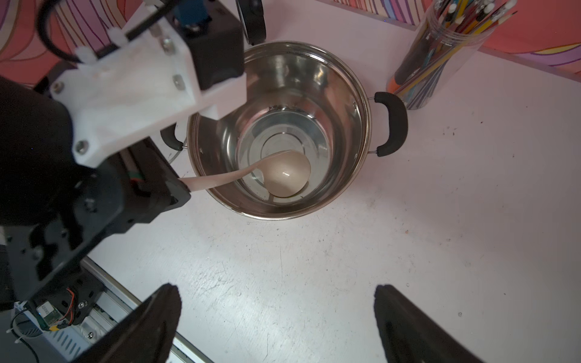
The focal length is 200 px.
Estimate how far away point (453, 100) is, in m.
0.39
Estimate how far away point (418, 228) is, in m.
0.35
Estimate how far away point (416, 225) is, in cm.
34.9
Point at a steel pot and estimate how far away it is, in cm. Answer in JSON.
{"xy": [305, 112], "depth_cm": 40.9}
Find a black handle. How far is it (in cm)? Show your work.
Position in the image: (390, 100)
Endpoints: (390, 93), (392, 152)
Size in the image = √((392 − 390)² + (152 − 93)²) = 59 px
Actual size ≈ 7.6 cm
Distance = focal length × actual size / size in the image = 200 × 7.6 / 59 = 25.8 cm
